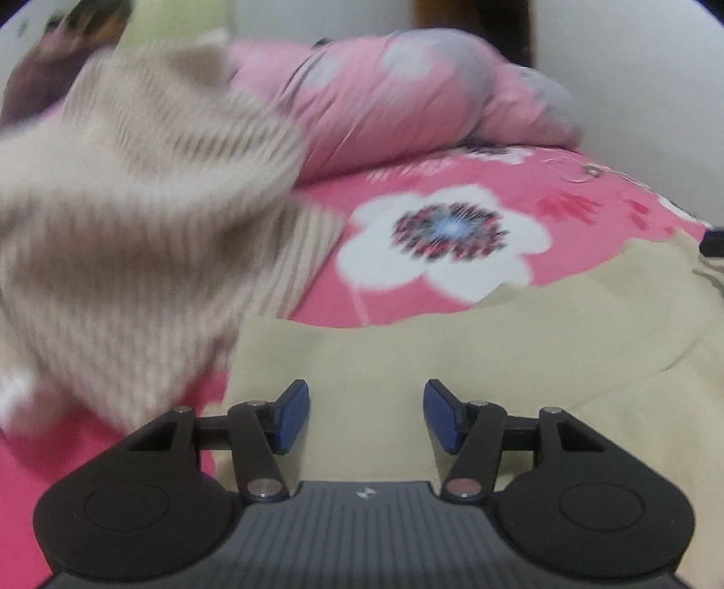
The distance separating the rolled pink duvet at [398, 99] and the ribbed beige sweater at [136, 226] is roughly 434 mm.
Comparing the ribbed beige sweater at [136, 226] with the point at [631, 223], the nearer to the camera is the ribbed beige sweater at [136, 226].
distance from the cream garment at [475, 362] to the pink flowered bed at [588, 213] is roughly 417 mm
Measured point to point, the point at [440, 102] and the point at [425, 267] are 355 mm apart.
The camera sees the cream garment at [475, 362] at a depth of 160 mm.
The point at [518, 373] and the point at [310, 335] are 110 mm apart.
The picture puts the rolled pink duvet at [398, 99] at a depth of 444 mm.
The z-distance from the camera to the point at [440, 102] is 477 mm.
